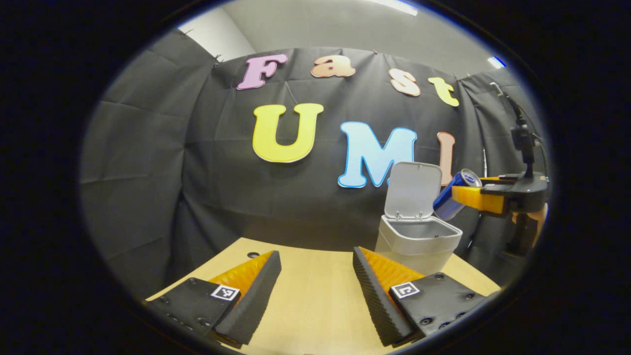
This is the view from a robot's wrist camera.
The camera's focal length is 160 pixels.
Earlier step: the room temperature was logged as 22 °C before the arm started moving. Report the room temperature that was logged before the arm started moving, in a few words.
22 °C
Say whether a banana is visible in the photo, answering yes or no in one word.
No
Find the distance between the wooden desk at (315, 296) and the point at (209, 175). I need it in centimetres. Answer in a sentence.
In the real scene, the wooden desk at (315, 296) and the point at (209, 175) are separated by 86.2 cm, point to point.
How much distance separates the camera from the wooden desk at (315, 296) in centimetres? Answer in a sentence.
The camera depth at the wooden desk at (315, 296) is 38.0 cm.
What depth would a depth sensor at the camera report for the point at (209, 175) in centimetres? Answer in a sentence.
The distance from the camera to the point at (209, 175) is 76.8 cm.
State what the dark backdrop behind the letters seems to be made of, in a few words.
Black fabric
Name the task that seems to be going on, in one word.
Disposal
